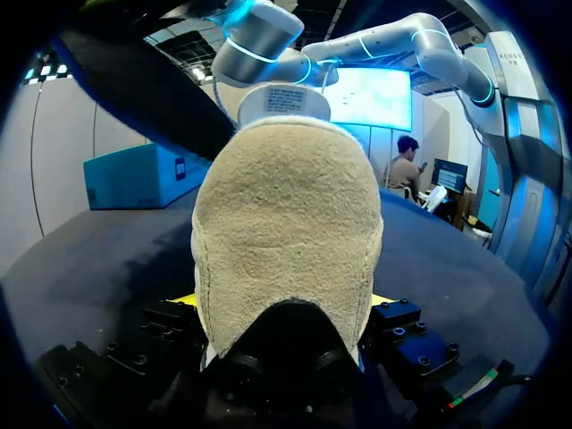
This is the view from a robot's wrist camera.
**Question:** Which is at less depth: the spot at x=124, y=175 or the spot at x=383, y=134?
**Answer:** The spot at x=124, y=175.

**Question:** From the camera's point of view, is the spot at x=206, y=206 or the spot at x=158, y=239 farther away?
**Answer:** The spot at x=158, y=239.

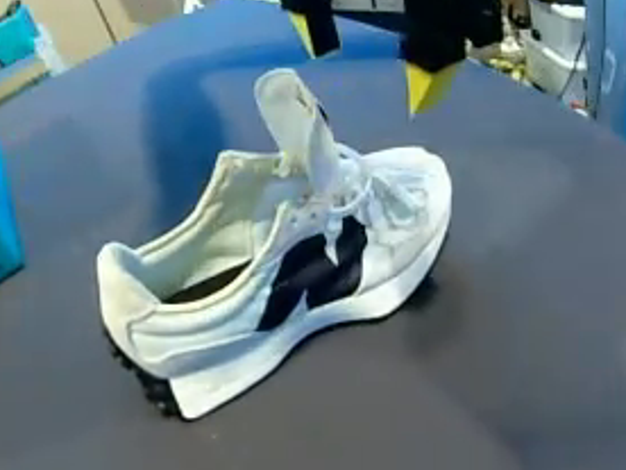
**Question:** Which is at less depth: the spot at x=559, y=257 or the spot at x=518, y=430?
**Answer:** The spot at x=518, y=430.

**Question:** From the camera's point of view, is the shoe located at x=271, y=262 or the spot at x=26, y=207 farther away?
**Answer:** The spot at x=26, y=207.

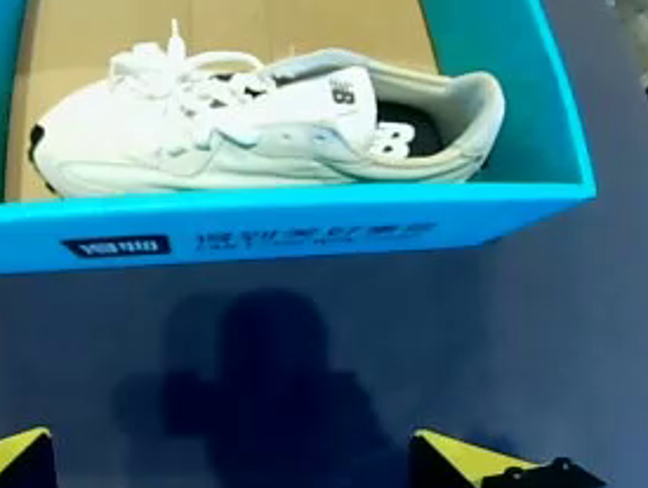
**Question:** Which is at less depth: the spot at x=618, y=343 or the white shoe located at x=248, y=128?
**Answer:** The white shoe located at x=248, y=128.

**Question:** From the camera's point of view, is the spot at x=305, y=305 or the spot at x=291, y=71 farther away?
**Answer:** The spot at x=305, y=305.

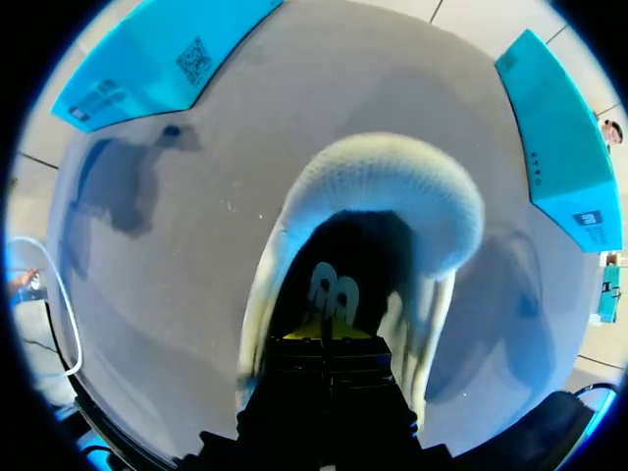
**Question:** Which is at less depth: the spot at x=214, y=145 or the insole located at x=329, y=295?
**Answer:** The insole located at x=329, y=295.

